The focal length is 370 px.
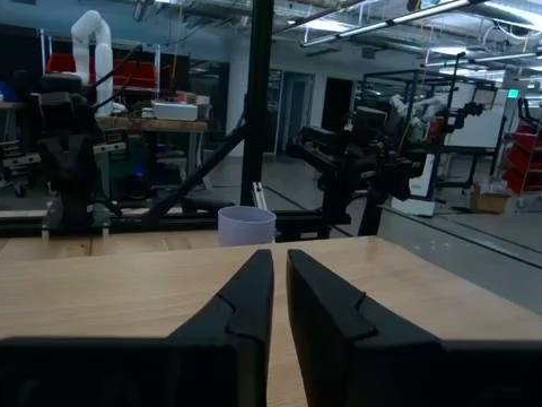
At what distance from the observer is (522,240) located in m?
3.881

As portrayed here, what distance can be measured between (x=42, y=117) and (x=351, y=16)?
200.10 inches

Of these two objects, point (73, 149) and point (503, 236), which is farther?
point (503, 236)

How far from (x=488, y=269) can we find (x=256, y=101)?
9.912 ft

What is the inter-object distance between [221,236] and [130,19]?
15.904 feet

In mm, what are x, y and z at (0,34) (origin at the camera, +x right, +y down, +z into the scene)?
(-2918, -1822, 3768)

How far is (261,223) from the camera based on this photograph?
458 millimetres

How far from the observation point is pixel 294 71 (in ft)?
15.530

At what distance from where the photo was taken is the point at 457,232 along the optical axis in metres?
3.972

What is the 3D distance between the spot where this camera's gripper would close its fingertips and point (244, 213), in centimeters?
40.7

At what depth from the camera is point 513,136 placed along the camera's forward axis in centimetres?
490.6

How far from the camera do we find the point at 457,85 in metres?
4.350

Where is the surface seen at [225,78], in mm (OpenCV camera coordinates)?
(-612, -1648, 4815)

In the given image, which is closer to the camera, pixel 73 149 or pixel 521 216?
pixel 73 149

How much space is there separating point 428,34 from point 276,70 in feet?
7.314

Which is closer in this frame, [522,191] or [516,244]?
[516,244]

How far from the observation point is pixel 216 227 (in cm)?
82.0

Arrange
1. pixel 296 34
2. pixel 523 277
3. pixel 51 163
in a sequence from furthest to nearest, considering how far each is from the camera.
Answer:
pixel 296 34
pixel 523 277
pixel 51 163

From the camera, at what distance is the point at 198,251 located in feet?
0.999

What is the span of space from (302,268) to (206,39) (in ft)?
16.940

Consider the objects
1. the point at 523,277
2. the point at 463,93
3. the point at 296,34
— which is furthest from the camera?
the point at 296,34

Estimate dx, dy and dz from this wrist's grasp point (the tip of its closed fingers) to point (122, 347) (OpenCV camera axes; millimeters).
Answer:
(-19, -6, -76)

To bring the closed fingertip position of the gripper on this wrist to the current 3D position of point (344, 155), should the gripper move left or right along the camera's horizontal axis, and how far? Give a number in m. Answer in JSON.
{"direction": "right", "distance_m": 0.178}

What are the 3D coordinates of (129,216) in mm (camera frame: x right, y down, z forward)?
(-306, 28, 771)

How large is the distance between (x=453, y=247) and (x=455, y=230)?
60.6 cm

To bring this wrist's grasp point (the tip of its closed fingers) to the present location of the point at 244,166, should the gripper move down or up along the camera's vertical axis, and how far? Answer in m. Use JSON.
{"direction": "up", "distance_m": 0.102}

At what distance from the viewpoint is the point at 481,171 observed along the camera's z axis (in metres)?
4.987
